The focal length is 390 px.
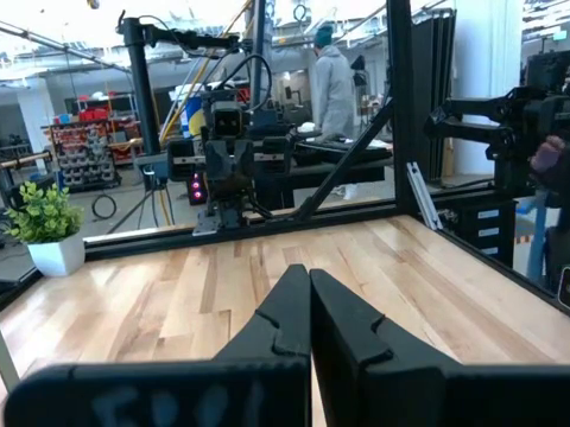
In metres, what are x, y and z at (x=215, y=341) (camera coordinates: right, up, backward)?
(-0.092, -0.169, -0.503)

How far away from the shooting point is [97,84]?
488.1 cm

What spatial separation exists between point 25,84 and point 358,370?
5.89 metres

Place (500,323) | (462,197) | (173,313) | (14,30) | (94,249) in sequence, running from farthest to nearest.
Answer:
1. (14,30)
2. (462,197)
3. (94,249)
4. (173,313)
5. (500,323)

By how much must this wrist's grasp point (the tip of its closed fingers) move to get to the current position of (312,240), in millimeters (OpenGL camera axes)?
(54, -40, -755)

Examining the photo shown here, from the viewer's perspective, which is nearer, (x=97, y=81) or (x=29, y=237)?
(x=29, y=237)

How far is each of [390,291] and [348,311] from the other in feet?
1.86

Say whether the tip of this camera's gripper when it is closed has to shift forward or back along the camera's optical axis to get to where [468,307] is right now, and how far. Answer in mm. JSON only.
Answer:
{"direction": "forward", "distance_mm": 437}

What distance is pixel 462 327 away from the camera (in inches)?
19.72

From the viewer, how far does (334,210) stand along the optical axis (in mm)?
1037

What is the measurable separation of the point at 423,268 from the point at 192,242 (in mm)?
522

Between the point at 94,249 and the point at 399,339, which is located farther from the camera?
the point at 94,249

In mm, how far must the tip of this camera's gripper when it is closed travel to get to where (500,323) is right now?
498

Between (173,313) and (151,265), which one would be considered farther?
(151,265)

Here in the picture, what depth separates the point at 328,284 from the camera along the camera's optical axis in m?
0.09

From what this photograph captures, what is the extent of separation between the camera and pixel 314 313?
0.08 m

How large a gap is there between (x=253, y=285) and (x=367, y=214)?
462 mm

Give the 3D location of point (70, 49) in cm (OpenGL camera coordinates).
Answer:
(-264.1, 202.3, -466.1)

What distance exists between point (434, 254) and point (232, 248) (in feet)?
1.36

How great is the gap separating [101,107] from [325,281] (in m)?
5.54

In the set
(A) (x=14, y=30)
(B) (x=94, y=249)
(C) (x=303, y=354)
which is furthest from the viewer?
(A) (x=14, y=30)

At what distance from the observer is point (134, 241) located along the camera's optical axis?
36.06 inches

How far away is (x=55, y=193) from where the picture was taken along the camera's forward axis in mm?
743

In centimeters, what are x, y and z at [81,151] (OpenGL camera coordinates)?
(-260.0, 79.2, -483.7)

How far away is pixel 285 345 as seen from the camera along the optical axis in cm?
6.3

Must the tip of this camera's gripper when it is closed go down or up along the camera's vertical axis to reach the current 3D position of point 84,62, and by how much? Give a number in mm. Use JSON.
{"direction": "up", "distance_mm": 1921}

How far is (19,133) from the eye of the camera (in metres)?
4.78
